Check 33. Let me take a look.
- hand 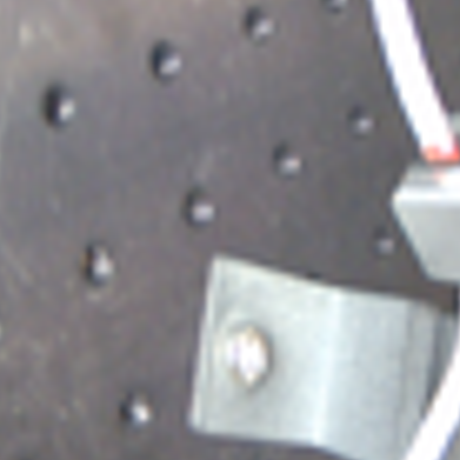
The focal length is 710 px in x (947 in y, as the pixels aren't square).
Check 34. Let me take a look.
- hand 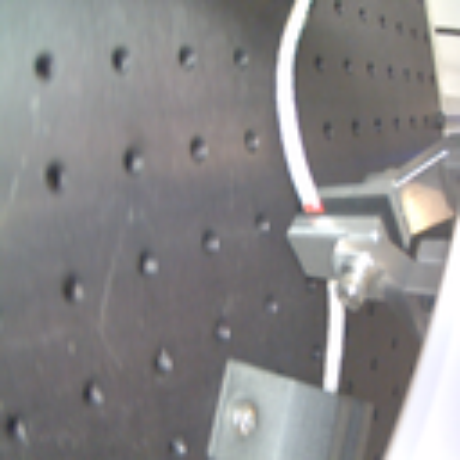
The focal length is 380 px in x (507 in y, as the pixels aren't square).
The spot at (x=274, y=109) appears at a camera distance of 14.9 cm.
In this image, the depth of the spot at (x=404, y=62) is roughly 22.0 cm.
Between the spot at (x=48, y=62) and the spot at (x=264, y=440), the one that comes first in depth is the spot at (x=48, y=62).
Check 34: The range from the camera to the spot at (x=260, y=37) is 14.5 cm.
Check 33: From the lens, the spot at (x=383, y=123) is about 17.7 cm away.
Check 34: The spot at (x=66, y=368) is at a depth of 10.0 cm.
